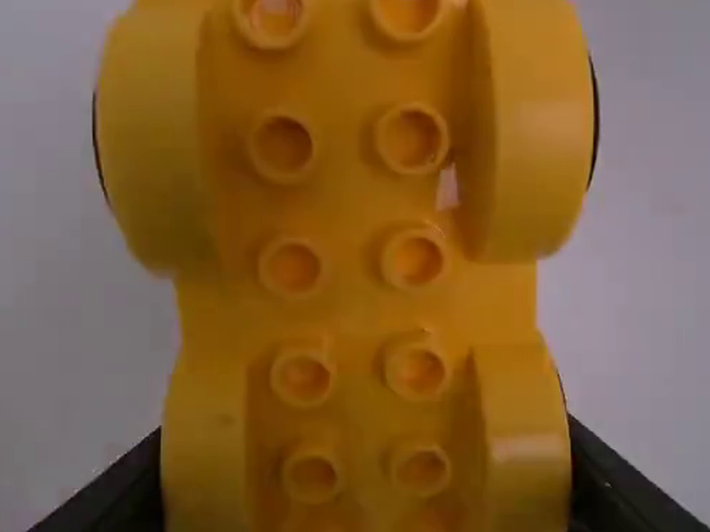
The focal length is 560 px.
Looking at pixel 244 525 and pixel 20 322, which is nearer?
pixel 244 525

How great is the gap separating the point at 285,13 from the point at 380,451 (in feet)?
0.187

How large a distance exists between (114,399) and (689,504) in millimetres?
254

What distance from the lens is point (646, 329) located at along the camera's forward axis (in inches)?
9.42

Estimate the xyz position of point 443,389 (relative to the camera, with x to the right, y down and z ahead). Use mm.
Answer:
(12, 16, 73)

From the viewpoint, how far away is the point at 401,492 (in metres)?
0.068

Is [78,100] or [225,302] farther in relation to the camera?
[78,100]

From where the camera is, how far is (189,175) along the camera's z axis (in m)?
0.058

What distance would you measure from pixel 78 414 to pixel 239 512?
7.45 inches

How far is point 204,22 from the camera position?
60 mm

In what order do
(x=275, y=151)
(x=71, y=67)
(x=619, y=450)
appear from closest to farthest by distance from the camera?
(x=275, y=151) → (x=71, y=67) → (x=619, y=450)

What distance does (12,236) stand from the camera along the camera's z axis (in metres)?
0.221

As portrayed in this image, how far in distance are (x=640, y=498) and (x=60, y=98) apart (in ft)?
0.764

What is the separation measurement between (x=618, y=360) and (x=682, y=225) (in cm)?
6.5

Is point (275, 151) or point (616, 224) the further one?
point (616, 224)

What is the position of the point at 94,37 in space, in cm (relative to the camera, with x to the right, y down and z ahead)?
(-10.2, -9.0, 21.5)

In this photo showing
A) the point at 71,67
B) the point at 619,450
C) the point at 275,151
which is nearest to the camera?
the point at 275,151

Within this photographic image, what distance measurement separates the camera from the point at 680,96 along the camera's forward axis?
9.06 inches

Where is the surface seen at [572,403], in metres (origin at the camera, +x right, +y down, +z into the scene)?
(0.094, 0.059, 0.240)

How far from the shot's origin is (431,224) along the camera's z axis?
0.069m

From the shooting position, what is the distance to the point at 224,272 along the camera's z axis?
0.070 m

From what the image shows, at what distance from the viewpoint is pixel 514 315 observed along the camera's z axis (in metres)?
0.074
